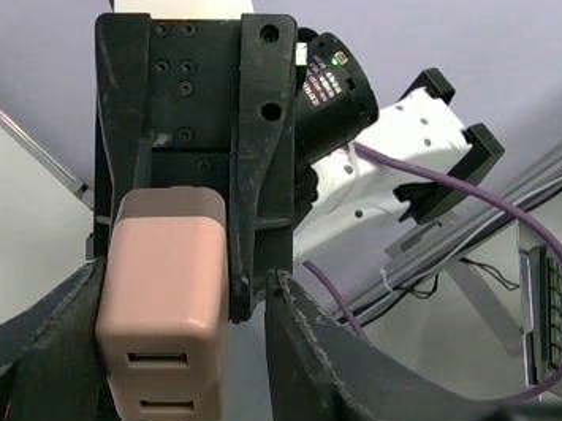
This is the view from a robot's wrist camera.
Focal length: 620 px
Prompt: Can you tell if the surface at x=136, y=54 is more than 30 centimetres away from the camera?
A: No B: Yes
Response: A

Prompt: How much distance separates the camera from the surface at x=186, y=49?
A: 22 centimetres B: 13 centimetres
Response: A

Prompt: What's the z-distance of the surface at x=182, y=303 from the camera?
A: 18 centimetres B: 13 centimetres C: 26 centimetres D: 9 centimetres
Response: B

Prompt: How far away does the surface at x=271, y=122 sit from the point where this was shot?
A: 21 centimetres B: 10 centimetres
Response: A

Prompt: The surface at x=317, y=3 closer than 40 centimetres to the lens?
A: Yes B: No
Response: B

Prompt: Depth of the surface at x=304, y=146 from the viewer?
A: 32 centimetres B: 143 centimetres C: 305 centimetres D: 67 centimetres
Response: A

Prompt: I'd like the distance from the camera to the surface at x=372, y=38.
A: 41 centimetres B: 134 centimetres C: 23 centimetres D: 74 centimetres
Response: D

